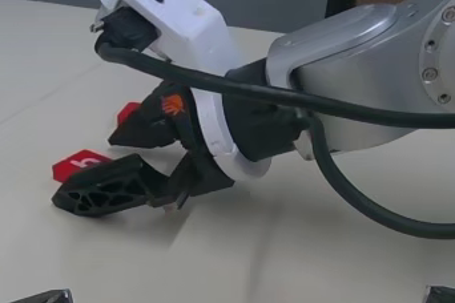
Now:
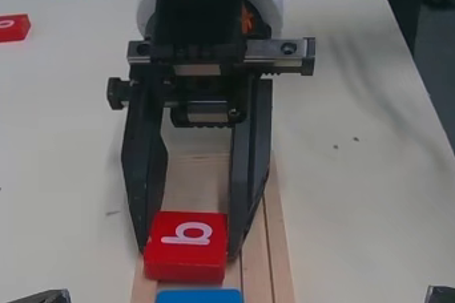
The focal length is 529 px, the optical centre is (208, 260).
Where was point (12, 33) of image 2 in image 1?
hidden
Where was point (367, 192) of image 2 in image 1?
out of view
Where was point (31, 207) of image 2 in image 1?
out of view
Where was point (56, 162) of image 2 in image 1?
[160, 293]
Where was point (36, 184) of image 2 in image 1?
out of view
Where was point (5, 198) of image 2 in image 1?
out of view
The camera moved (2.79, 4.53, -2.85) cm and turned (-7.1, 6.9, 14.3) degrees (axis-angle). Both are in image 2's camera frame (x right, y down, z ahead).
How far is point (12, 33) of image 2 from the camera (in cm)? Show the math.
In image 1: hidden, so can't triangulate
Depth ≈ 39.2 cm
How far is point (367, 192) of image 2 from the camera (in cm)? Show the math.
In image 1: out of view, so can't triangulate
Depth ≈ 24.2 cm
